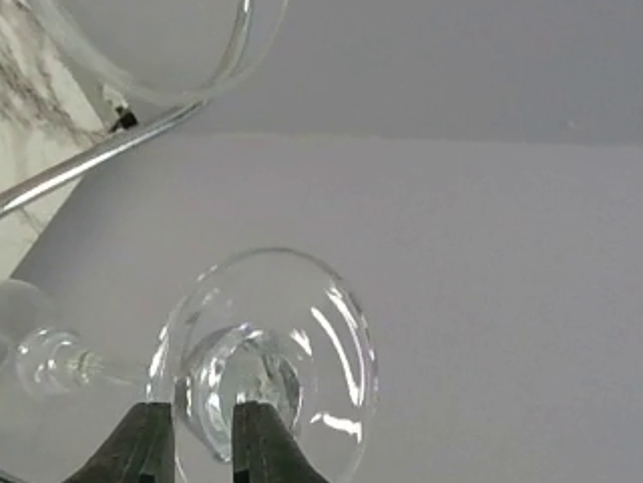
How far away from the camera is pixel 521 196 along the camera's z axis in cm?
48.6

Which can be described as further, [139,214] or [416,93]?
[139,214]

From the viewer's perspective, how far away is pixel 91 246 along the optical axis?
58.2 cm

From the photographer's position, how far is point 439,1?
0.46 m

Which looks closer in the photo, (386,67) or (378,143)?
(386,67)

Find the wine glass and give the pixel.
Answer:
[264,369]

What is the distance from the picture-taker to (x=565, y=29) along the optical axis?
1.447 ft

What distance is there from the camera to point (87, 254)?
0.58 m

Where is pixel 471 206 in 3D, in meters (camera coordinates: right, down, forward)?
(0.089, -0.020, 0.493)

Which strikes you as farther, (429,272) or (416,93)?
(416,93)

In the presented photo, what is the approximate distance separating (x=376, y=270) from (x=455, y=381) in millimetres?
94

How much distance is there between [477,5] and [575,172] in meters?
0.11

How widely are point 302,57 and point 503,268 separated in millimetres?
192

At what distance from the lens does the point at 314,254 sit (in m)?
0.51

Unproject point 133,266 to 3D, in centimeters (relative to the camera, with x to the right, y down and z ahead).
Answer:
(-13.4, 1.8, 55.5)

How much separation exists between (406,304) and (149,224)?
0.22 meters

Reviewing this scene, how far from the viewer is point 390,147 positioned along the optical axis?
549 millimetres

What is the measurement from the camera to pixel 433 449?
39.3cm
